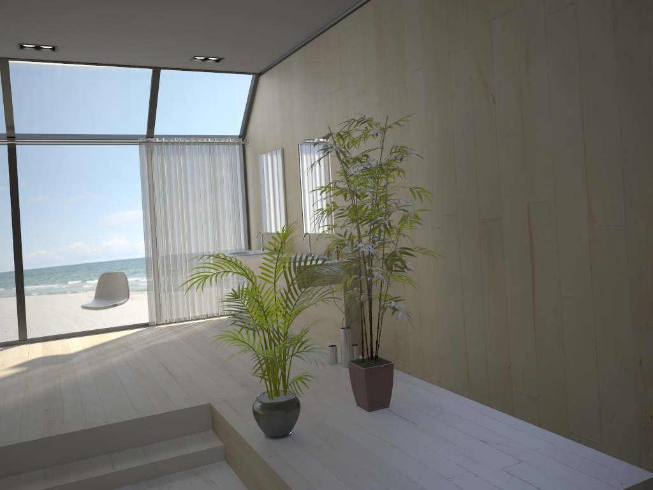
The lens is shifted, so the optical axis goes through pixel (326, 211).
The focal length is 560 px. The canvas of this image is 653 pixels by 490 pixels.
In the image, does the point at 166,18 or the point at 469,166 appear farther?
the point at 166,18

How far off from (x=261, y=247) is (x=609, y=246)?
14.8 ft

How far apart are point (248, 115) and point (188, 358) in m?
3.02

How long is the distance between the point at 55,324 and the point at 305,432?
14174mm

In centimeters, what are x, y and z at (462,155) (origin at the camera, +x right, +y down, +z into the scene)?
(81, -33, 336)

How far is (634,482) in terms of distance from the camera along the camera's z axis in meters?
2.32

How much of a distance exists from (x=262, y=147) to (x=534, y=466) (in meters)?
4.56

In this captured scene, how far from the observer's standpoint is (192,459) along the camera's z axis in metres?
3.28

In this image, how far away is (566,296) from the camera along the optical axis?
9.00ft

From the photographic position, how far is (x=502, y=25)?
3025 millimetres

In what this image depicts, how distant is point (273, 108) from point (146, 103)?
11261 mm

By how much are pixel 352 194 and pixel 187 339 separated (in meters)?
3.09

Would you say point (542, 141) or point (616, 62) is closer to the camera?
point (616, 62)

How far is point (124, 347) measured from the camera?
5361 mm

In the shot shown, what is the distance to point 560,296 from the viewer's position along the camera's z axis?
2.78 meters

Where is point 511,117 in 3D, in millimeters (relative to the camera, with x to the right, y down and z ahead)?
(982, -500, 3003)

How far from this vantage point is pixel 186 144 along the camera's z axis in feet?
21.3

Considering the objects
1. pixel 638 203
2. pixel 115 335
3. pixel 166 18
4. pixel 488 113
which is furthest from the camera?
pixel 115 335

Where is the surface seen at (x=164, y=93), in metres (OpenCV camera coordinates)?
(-4.67, -3.38, 16.23)

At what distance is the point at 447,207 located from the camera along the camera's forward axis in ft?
11.5

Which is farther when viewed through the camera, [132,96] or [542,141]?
[132,96]

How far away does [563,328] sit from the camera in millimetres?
2772

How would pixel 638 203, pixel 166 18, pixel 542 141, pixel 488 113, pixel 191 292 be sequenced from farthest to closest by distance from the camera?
pixel 191 292
pixel 166 18
pixel 488 113
pixel 542 141
pixel 638 203
